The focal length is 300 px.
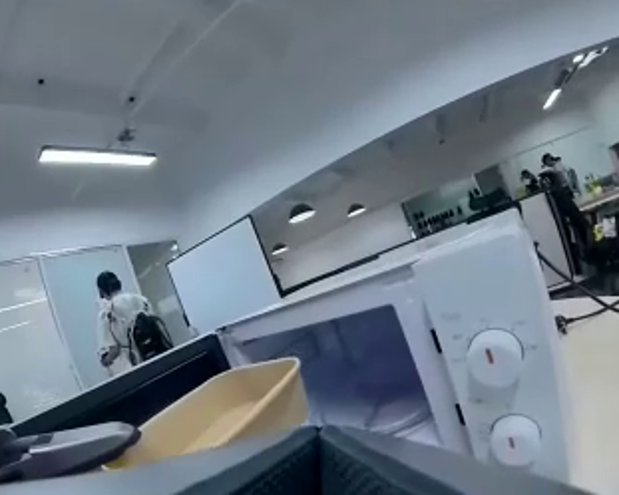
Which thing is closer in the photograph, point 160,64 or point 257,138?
point 160,64

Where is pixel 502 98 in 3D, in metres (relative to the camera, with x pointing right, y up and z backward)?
(2.573, 2.066, -3.427)

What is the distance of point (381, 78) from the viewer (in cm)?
270.9

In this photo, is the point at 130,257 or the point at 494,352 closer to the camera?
the point at 494,352

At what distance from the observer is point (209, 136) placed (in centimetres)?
373.8

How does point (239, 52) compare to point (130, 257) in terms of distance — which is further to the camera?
point (130, 257)

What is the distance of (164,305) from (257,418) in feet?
14.085

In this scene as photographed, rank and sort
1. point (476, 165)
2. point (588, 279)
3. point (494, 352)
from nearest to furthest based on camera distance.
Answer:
point (494, 352) → point (588, 279) → point (476, 165)

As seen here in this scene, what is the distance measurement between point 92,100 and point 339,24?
2.639 meters

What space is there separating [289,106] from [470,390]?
135.08 inches

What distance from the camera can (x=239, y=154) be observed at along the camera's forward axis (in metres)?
3.563

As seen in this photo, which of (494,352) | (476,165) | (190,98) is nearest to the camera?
(494,352)

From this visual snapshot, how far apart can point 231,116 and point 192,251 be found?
1829 millimetres

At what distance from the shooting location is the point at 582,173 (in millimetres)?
3138

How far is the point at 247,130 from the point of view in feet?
11.356

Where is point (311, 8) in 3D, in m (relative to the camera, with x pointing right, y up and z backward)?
(-0.005, 2.354, -2.564)

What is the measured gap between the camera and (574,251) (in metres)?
2.499

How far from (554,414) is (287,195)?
11.366ft

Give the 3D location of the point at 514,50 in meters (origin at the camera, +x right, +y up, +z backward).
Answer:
(1.814, 1.820, -2.134)

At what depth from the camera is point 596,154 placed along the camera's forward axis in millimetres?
3019

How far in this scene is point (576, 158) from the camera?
3.153m

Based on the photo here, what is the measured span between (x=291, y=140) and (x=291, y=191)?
58.1cm

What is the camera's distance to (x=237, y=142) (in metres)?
3.550
